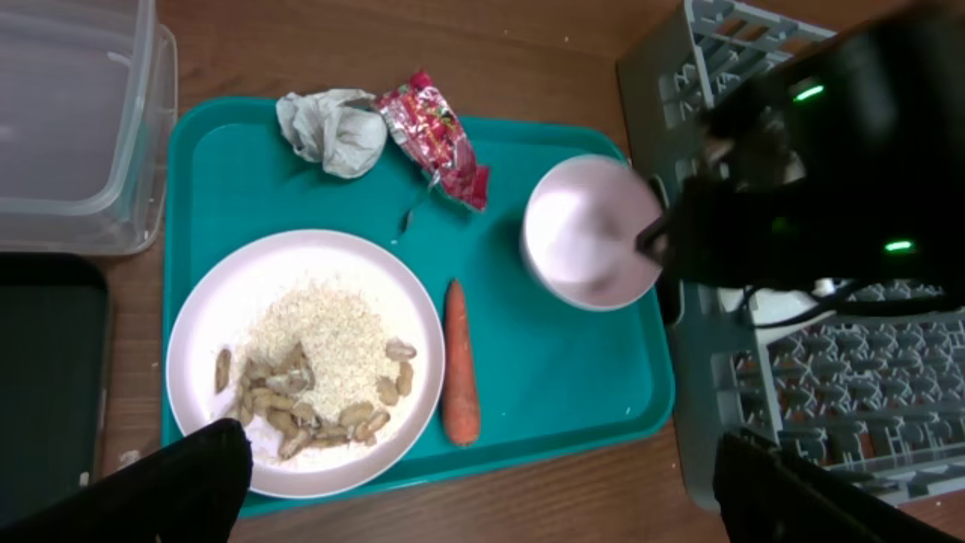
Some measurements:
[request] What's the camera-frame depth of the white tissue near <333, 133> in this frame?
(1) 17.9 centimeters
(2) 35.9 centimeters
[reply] 2
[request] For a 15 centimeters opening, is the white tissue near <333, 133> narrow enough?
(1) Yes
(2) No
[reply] 1
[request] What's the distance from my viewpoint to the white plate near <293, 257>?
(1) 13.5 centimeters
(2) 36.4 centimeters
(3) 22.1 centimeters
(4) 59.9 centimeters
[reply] 2
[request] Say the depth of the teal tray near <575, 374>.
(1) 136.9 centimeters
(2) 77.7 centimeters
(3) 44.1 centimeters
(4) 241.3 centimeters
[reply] 3
